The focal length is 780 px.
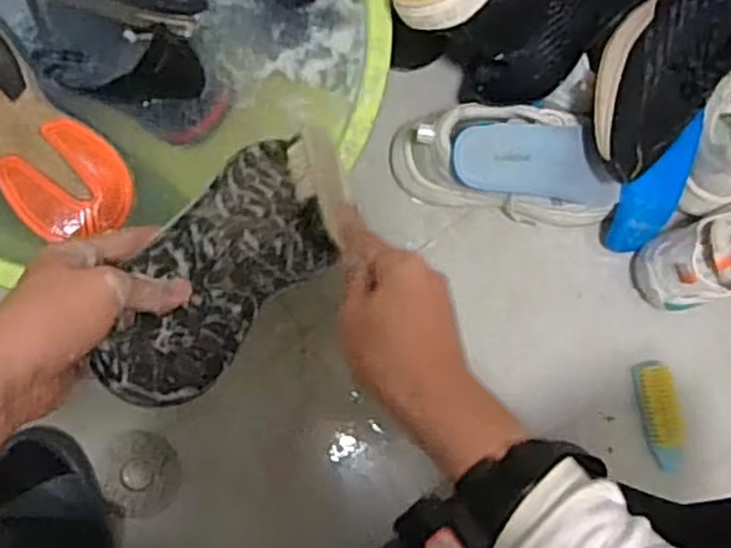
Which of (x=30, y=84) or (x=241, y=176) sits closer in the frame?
(x=241, y=176)

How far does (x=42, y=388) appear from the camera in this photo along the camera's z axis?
16.09 inches

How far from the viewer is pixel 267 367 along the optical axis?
0.812 metres

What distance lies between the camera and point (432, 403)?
1.454 feet

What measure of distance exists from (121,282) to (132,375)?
0.061m

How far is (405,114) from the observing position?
2.827 ft

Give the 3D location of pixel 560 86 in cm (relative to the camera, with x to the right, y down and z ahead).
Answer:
(20.1, -19.3, 80.7)

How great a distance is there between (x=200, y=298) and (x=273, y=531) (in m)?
0.399

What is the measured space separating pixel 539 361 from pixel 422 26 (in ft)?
1.246

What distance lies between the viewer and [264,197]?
0.561 metres

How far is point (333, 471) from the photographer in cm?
80.9

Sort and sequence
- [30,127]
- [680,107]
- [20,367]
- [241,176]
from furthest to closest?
1. [680,107]
2. [30,127]
3. [241,176]
4. [20,367]

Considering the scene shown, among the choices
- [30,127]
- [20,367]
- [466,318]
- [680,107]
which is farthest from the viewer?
[466,318]

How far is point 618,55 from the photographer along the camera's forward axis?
735 millimetres

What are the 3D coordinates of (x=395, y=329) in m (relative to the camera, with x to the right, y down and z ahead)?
(0.018, 0.034, 0.476)

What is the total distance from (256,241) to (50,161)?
9.02 inches

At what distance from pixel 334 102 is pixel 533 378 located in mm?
363

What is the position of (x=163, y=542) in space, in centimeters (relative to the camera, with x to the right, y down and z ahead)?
(-20.3, 26.9, 78.5)

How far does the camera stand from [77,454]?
797mm

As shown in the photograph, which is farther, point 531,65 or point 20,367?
point 531,65

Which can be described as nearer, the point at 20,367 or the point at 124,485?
the point at 20,367

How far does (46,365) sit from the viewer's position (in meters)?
0.394

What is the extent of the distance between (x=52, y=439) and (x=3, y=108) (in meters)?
0.344
